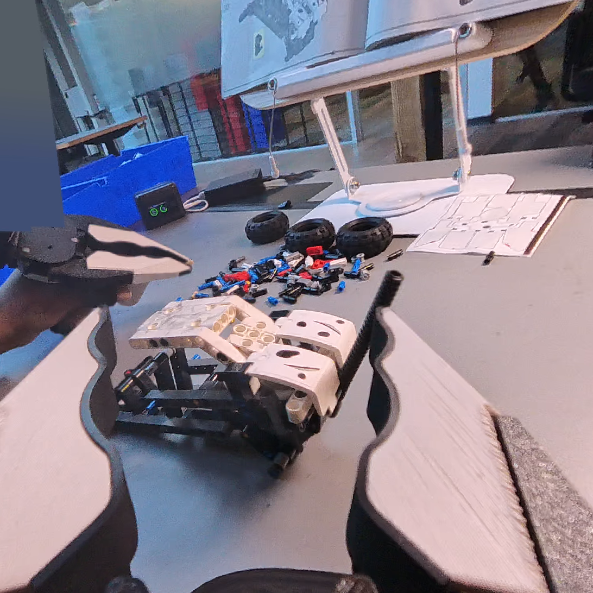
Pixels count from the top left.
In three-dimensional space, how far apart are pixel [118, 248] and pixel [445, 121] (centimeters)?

Approximately 408.8 centimeters.

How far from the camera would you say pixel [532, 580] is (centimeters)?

6.1 centimeters.

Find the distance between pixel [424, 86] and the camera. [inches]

About 83.4 inches.

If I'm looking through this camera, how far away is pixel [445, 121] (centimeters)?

It's roughly 402.6 centimeters from the lens.

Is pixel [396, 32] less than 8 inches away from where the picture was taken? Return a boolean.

False

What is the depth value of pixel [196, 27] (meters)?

It's roughly 4.859 meters from the lens.

